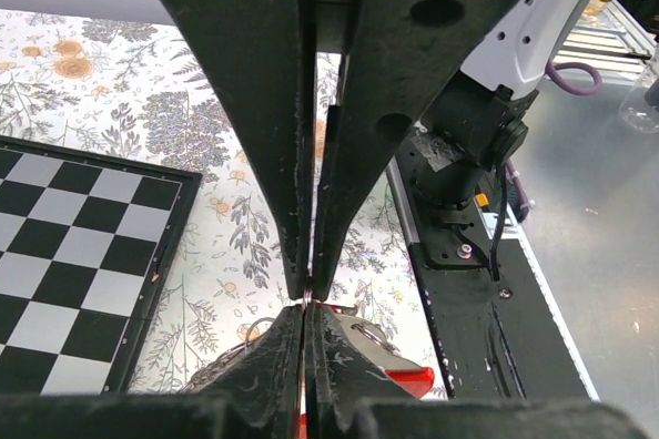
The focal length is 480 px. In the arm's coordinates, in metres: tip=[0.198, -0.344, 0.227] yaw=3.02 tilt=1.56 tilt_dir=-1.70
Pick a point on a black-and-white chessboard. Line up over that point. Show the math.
Black-and-white chessboard: pixel (11, 236)
Going straight down, the gripper lands at: (309, 315)
Gap right in the picture ≈ -0.210 m
Gap up in the picture ≈ 0.165 m
Picture right, in the arm's axes = (cos(yaw), sin(yaw)) = (cos(3.02), sin(3.02)) = (-0.993, 0.121)
Picture up, in the arm's axes = (-sin(yaw), cos(yaw)) = (-0.121, -0.993)
Move = gap right * picture right + gap up * picture up = -0.210 * (-0.993, 0.121) + 0.165 * (-0.121, -0.993) = (0.189, -0.189) m
Target = tip + move = (0.198, -0.344) + (0.189, -0.189) = (0.387, -0.533) m
Distance to move = sqrt(0.189^2 + (-0.189)^2) = 0.267 m
Already lined up (within 0.02 m)? 0.267 >= 0.02, so no
